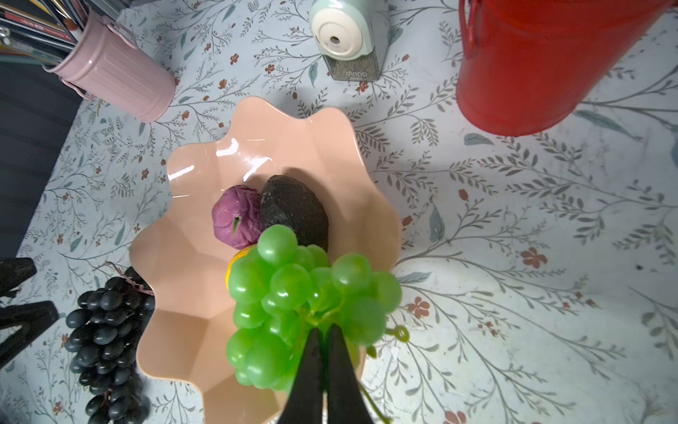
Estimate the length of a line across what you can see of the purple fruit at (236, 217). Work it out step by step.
True size ≈ 5.4 cm
Edge pixels: (235, 186), (237, 248)
Size in the image = sqrt((237 - 235)^2 + (248 - 186)^2) = 62 px
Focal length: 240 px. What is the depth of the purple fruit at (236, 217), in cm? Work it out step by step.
Distance from the camera = focal length * true size / size in the image = 240 * 5.4 / 62 = 20.9 cm
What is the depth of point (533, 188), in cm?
18.6
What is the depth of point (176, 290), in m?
0.24
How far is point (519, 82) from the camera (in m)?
0.15
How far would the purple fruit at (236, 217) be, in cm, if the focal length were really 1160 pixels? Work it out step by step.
Distance from the camera = focal length * true size / size in the image = 1160 * 5.4 / 62 = 101.0 cm
